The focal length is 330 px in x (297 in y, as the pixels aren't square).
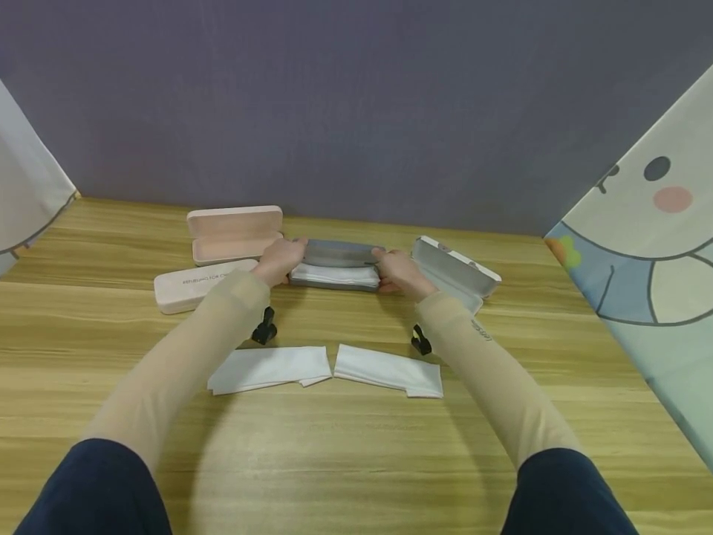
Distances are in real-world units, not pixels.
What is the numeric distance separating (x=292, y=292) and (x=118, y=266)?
297mm

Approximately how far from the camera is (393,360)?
1.620ft

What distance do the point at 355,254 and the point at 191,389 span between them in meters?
0.367

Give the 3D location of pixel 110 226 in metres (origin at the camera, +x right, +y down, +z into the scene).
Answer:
(-0.444, -0.081, 0.578)

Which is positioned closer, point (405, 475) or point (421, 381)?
point (405, 475)

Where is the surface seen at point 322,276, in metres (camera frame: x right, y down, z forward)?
(-0.058, 0.018, 0.563)

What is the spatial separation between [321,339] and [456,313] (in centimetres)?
19.8

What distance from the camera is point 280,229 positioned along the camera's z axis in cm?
63.2

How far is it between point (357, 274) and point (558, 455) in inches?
14.84

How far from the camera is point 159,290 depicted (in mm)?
471

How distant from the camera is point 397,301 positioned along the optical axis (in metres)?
0.575

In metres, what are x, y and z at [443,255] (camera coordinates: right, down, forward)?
(0.150, -0.022, 0.593)

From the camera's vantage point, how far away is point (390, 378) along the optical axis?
0.471 metres

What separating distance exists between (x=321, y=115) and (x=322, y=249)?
0.233 meters

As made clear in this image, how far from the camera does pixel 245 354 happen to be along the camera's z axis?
44.9 cm

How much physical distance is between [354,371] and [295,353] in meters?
0.089

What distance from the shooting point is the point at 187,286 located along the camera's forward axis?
0.484m

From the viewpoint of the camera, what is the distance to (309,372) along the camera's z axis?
0.450 m

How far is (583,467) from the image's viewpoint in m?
0.298
